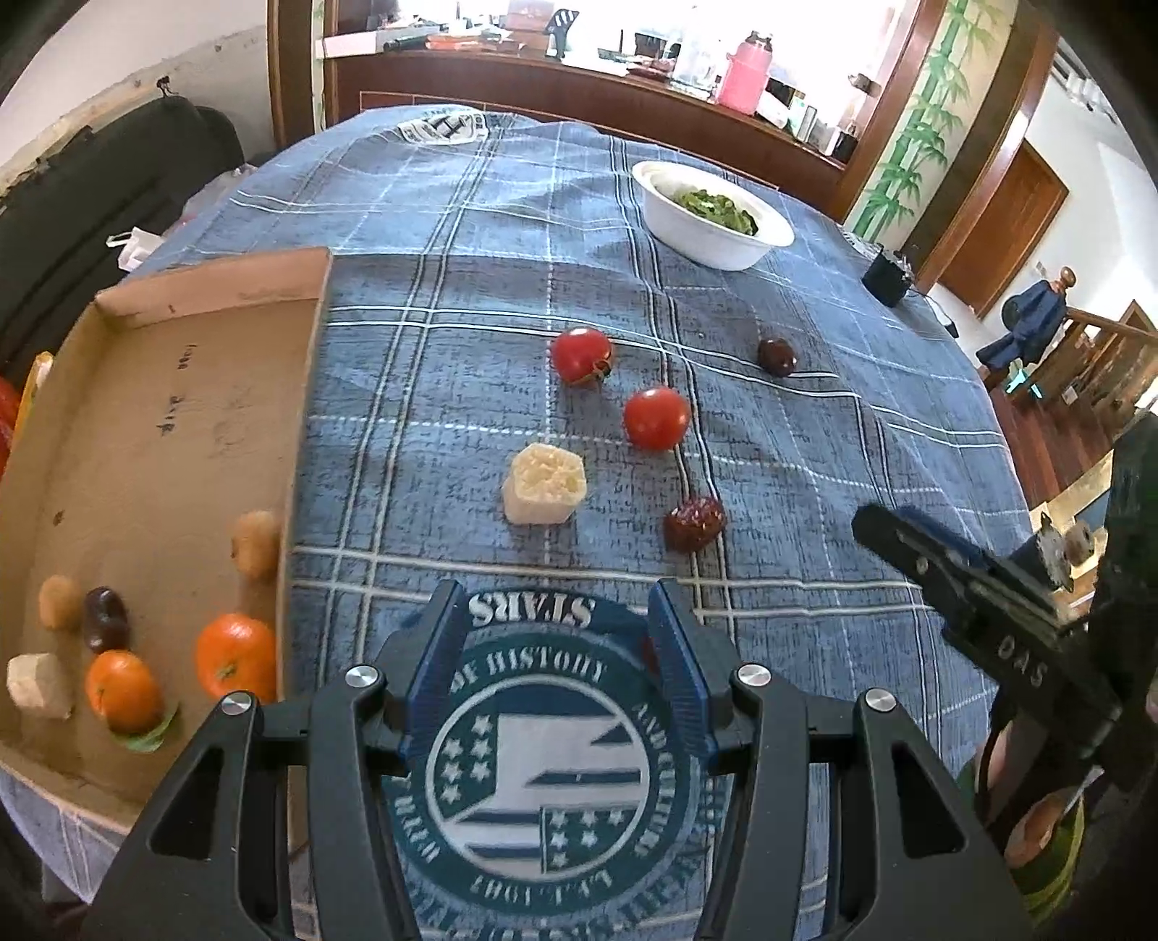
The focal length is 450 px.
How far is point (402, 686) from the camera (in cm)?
7.4
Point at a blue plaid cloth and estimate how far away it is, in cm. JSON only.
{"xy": [449, 239], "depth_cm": 28.9}
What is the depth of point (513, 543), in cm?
18.7
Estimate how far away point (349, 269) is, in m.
0.259
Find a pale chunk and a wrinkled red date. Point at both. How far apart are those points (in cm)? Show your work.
Pale chunk: at (545, 484), depth ≈ 17.6 cm
Wrinkled red date: at (695, 522), depth ≈ 18.8 cm
Difference in the image plane ≈ 6.7 cm
Depth difference = 18.8 − 17.6 = 1.2 cm
Distance = √(difference in the image plane² + depth difference²) = √(6.7² + 1.2²) = 6.8 cm
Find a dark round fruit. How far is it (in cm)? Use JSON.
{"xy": [776, 355], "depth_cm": 26.9}
